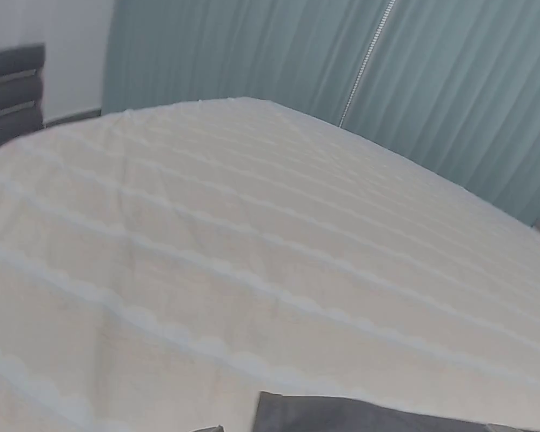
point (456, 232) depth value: 0.519 m
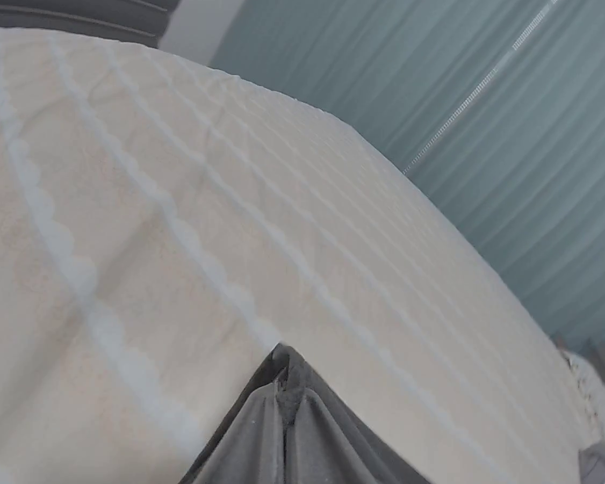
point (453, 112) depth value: 1.275 m
